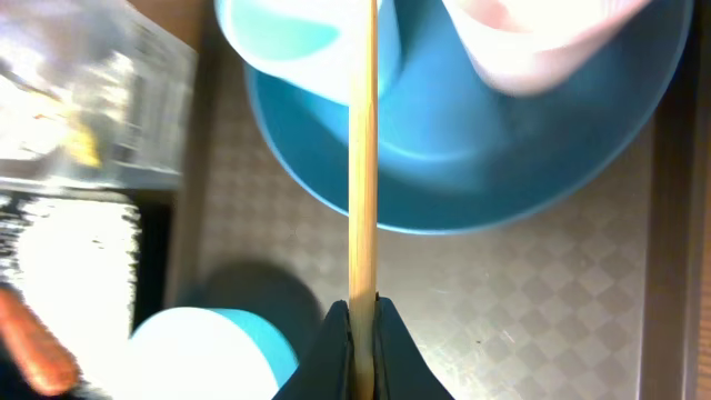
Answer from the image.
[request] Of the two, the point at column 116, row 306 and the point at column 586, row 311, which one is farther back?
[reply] The point at column 116, row 306
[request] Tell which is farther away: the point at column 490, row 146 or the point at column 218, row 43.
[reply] The point at column 218, row 43
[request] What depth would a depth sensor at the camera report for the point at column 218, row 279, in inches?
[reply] Roughly 10.2 inches
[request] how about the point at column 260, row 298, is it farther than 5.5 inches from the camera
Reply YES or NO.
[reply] YES
